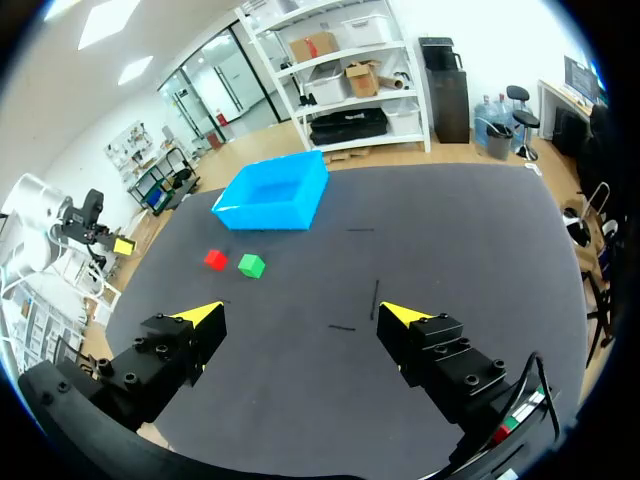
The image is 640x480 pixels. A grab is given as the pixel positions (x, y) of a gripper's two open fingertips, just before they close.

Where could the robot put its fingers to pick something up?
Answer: [[247, 283], [259, 255]]

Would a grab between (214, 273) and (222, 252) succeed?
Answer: Yes

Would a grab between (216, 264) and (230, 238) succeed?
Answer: No

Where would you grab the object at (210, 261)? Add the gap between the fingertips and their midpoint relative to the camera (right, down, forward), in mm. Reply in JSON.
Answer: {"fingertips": [[205, 265], [232, 255]], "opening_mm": 79, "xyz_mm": [-191, 59, 422]}

